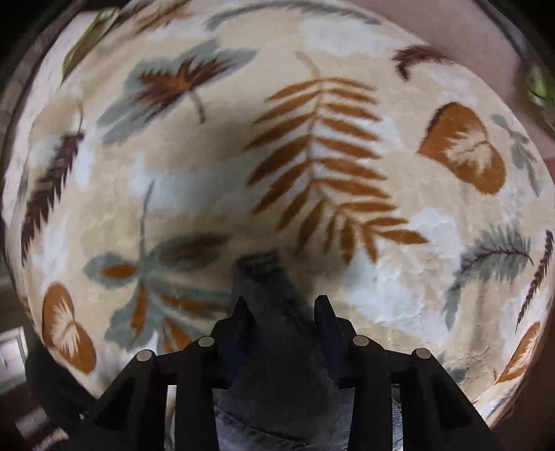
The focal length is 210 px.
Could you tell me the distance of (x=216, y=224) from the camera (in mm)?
138

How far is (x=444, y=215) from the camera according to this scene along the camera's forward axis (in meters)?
0.137

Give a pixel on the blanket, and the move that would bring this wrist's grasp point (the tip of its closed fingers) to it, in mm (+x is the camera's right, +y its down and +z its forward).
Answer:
(312, 156), offset (21, -97, 9)

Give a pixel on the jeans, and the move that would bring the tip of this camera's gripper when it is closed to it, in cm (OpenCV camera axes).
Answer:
[278,312], offset (-0.3, 0.1, -1.6)

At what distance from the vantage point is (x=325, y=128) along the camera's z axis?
13.8cm

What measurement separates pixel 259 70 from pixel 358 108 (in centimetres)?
8.9

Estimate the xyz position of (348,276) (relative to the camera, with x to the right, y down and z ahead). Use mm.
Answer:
(45, 22, 138)

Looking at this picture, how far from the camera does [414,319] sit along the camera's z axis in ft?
0.442

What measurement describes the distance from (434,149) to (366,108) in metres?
0.069

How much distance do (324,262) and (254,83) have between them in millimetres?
151

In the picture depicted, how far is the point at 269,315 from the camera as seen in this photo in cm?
11.3

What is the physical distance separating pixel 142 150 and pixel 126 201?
0.043m

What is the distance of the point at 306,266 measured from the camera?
138 millimetres

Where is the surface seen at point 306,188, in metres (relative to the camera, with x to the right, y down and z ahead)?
(0.017, -0.037, 0.139)

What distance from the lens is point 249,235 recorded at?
0.138 metres

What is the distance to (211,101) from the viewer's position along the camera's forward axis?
0.447 ft
